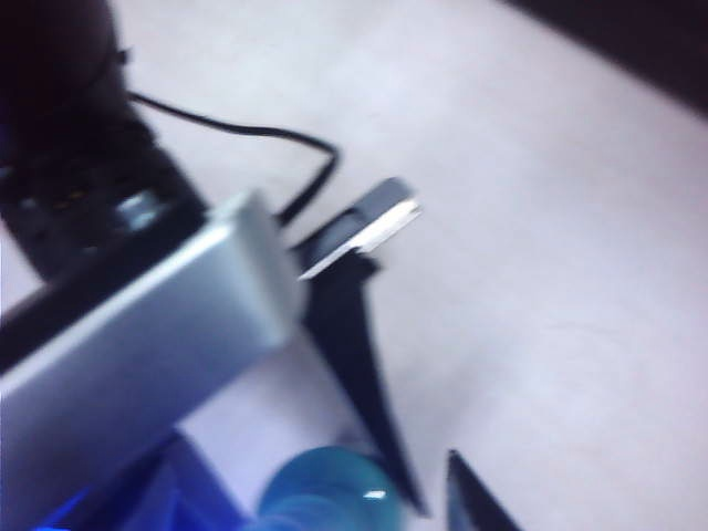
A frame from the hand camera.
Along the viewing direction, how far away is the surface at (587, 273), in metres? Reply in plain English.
The surface at (587, 273) is at a depth of 0.222 metres.
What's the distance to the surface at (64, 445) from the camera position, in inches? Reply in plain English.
The estimated depth of the surface at (64, 445) from the camera is 2.6 inches.
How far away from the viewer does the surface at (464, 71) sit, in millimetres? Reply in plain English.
Relative to the camera, the surface at (464, 71) sits at a depth of 256 millimetres.
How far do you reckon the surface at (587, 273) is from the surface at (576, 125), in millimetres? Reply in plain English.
Taking depth into account, the surface at (587, 273) and the surface at (576, 125) are 71 millimetres apart.
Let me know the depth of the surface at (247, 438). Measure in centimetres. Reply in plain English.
In camera coordinates, the surface at (247, 438) has a depth of 23.9 centimetres.
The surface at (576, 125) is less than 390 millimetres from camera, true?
Yep
